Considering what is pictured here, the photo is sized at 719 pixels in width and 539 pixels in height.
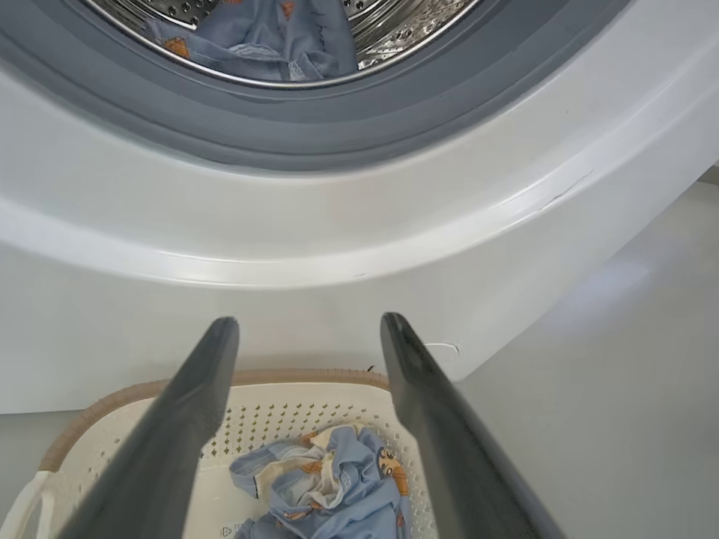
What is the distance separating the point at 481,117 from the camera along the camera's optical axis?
7.72 inches

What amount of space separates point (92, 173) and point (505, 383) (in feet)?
1.719

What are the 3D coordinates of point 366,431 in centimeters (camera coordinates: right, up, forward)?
(0.5, -13.8, 32.0)

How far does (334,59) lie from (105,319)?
268mm

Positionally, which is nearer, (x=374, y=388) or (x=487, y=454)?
(x=487, y=454)

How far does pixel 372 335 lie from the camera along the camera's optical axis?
1.104 feet

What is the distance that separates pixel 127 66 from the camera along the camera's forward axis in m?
0.164

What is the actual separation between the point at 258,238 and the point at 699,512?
631mm

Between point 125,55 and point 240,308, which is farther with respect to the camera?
point 240,308

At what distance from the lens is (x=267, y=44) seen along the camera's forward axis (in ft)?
0.895

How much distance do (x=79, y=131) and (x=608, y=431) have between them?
0.654m

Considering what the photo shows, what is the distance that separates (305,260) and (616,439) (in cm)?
51.9

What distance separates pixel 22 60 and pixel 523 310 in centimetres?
38.9

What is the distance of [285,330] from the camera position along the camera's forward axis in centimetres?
29.3

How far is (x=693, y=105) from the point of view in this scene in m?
0.209

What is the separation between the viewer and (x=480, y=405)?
1.600 feet

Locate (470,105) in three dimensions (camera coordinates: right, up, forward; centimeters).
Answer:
(5.6, 8.4, 19.3)

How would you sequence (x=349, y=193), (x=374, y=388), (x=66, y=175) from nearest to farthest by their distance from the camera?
(x=66, y=175) → (x=349, y=193) → (x=374, y=388)

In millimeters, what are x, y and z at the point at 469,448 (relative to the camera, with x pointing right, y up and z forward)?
(19, -31, 66)

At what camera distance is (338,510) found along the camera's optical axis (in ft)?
0.935

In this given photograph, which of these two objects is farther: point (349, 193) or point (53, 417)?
point (53, 417)

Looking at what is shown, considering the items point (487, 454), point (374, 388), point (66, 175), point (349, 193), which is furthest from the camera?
point (374, 388)

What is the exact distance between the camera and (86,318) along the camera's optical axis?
224 millimetres
